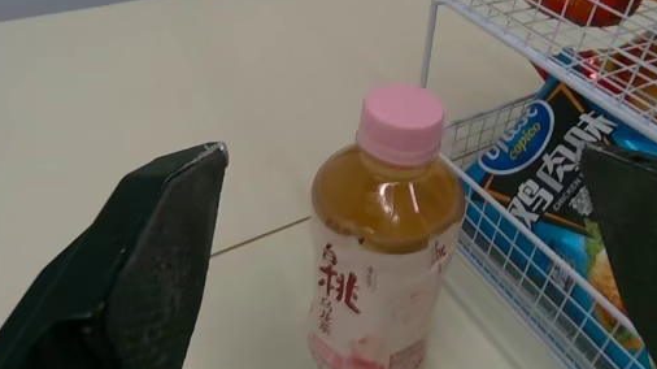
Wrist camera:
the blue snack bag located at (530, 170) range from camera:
27.6 cm
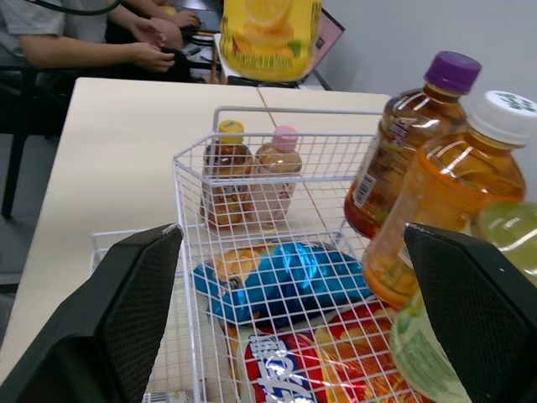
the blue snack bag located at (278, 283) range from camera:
30.0 cm
